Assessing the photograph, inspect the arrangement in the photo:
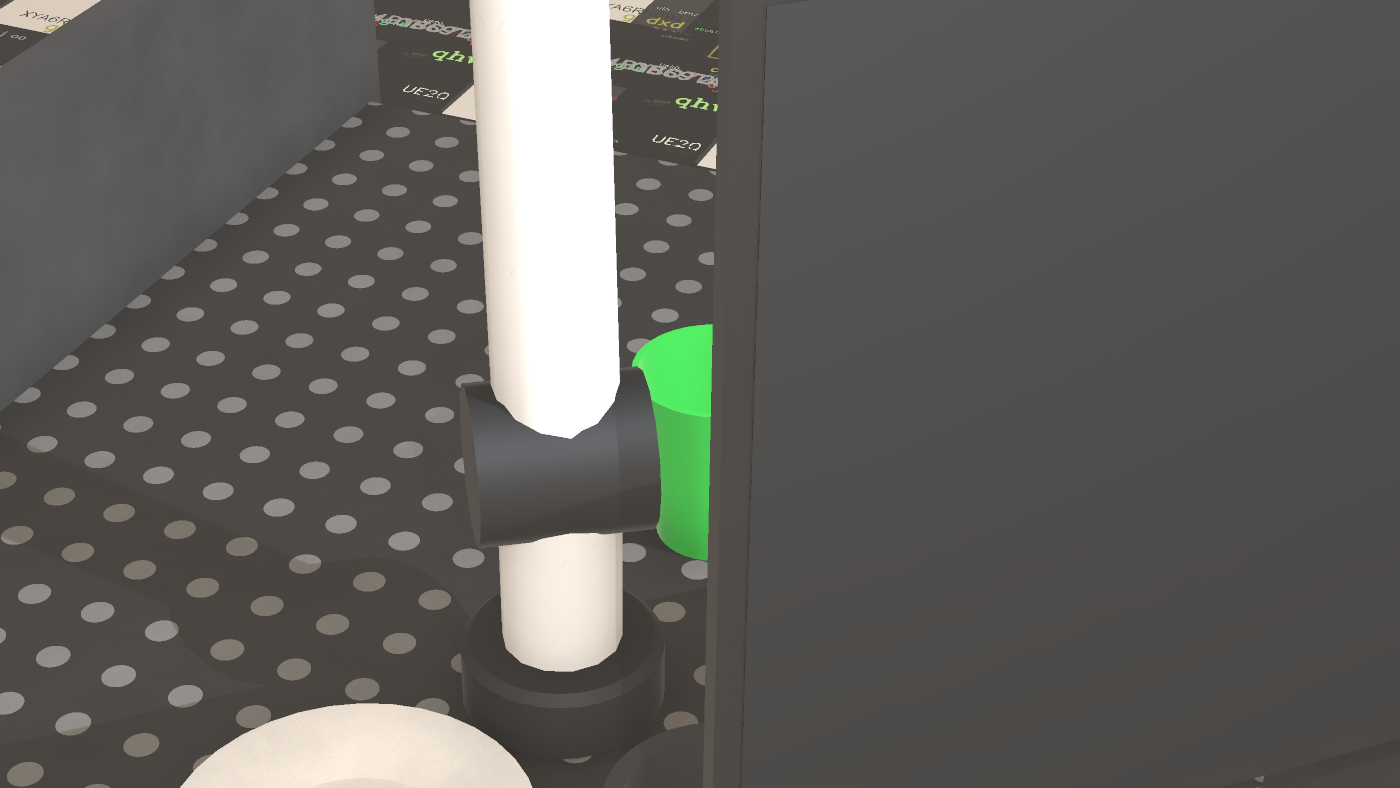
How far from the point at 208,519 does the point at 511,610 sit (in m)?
0.21

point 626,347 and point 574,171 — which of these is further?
point 626,347

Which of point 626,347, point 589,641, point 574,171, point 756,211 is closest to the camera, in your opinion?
point 756,211

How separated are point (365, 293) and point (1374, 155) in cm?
71.3

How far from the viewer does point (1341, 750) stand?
2.629 ft

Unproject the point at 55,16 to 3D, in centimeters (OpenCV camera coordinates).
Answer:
(-100.3, -58.8, 364.3)

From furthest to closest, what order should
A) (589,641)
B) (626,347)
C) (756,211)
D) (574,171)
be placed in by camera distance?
(626,347)
(589,641)
(574,171)
(756,211)

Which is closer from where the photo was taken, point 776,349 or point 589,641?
point 776,349

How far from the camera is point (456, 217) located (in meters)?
1.34

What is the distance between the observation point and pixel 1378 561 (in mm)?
755

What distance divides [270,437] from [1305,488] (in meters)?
0.59

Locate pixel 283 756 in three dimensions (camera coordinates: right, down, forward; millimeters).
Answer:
(-168, 146, 944)

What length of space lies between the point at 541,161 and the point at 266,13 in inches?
20.88

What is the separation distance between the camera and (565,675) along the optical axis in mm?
952

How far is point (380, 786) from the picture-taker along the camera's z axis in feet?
3.08

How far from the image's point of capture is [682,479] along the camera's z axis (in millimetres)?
1046

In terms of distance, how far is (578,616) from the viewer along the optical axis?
3.083ft

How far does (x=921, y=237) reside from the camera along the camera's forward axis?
618 millimetres

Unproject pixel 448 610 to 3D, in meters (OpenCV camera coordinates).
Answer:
(-0.112, 0.096, 1.041)

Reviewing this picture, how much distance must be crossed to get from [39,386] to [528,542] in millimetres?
384

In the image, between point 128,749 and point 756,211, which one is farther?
point 128,749

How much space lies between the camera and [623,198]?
1.36 metres

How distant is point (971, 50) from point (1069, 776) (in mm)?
271
